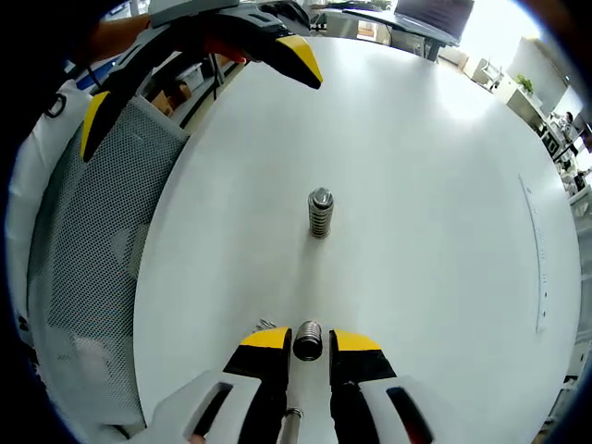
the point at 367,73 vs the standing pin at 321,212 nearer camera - the standing pin at 321,212
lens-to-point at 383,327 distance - 14 centimetres
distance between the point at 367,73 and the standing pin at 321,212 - 33 centimetres
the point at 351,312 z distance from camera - 15 centimetres
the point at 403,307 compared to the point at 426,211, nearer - the point at 403,307
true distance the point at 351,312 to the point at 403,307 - 5 centimetres
